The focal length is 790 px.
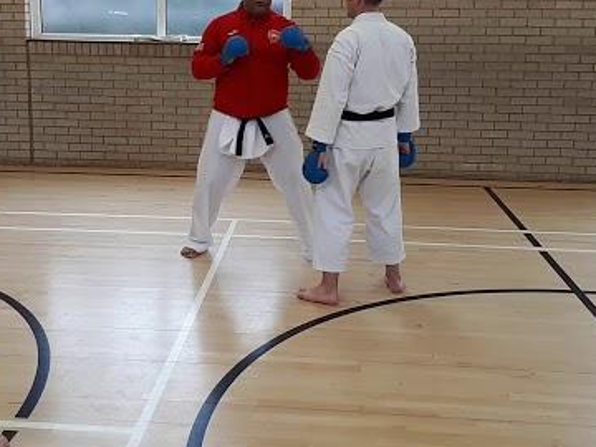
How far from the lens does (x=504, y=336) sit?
3.69m

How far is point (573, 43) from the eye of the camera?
7.01 meters

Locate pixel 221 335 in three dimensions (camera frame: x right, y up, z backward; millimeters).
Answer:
(-347, -498, -3568)

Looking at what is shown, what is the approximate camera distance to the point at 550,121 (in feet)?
23.5

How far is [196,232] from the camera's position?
470 cm

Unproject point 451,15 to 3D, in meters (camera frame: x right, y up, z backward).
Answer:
(1.35, 1.83, -6.98)

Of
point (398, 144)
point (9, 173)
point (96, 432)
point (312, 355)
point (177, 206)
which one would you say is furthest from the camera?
point (9, 173)

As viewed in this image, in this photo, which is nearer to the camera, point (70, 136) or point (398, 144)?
point (398, 144)

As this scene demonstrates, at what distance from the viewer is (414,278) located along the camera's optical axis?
4.47m

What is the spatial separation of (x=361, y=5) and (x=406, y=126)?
2.25 ft

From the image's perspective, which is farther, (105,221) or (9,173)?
(9,173)

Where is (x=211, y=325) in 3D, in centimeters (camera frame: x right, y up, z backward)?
(-40, -47, -368)

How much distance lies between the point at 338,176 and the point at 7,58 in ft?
15.3

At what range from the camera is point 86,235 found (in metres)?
5.07

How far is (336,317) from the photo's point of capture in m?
3.84

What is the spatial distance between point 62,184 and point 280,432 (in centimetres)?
448

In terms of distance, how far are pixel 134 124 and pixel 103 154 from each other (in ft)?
1.40

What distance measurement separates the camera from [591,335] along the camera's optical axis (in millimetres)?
3750

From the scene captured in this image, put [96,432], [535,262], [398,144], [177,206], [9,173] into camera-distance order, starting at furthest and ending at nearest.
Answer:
[9,173] > [177,206] > [535,262] > [398,144] > [96,432]

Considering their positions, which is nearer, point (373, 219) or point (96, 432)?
point (96, 432)

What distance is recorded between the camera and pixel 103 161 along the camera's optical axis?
24.4 ft

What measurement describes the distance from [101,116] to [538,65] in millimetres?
4000

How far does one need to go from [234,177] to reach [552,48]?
3782mm
